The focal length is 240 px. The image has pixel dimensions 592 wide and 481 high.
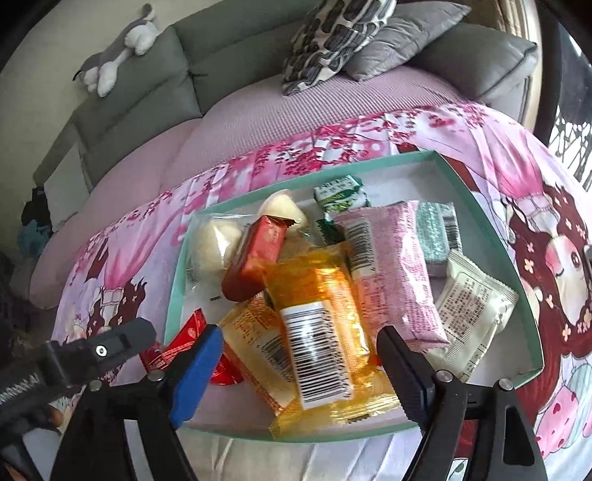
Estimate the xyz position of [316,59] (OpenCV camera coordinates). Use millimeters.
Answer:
(42, -393, 401)

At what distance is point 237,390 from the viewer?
158 millimetres

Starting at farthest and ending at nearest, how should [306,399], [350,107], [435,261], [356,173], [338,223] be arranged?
[350,107] → [356,173] → [338,223] → [435,261] → [306,399]

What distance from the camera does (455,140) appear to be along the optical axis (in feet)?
0.823

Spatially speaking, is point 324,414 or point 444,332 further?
point 444,332

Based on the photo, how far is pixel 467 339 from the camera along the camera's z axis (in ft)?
0.357

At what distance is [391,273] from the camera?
126 millimetres

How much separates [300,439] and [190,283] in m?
0.178

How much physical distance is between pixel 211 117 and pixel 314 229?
2.053ft

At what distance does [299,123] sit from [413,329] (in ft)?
1.271

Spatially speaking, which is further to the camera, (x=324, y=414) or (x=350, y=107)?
(x=350, y=107)

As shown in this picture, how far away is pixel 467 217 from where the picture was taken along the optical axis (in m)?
0.172

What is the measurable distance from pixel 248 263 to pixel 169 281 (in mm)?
166

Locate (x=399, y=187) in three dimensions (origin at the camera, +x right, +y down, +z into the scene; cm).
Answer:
(10.8, -5.8, 22.9)

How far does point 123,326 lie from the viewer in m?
0.095

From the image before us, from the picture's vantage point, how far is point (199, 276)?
0.199 m

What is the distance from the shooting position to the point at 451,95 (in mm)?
348

